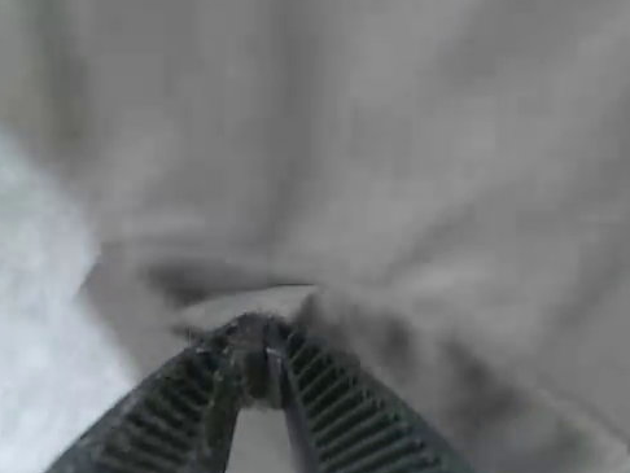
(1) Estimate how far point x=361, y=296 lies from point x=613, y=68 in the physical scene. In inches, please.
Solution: about 2.8 in
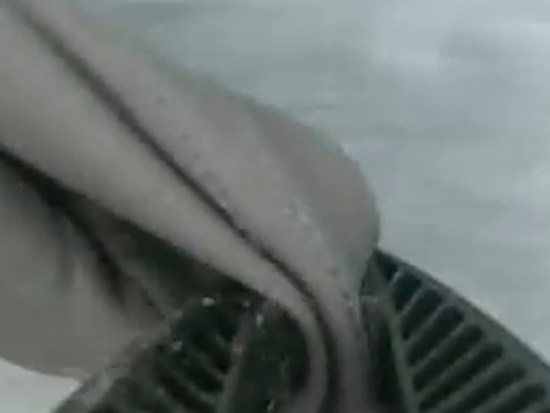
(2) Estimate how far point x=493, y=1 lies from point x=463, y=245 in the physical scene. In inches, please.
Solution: about 1.6 in
